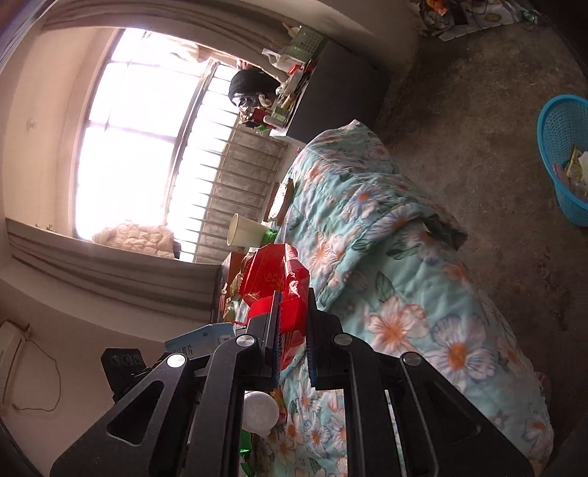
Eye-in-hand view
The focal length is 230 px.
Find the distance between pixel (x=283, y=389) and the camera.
Roughly 32.0 cm.
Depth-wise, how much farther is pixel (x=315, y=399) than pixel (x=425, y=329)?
Roughly 9.4 cm.
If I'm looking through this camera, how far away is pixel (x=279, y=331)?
Roughly 8.7 cm.
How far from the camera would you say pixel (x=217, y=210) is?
Roughly 241.0 cm.
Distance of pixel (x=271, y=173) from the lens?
Roughly 237.6 cm.
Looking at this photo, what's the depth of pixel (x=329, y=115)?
Roughly 92.7 cm.
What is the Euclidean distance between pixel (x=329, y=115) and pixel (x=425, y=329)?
Roughly 102.5 cm.
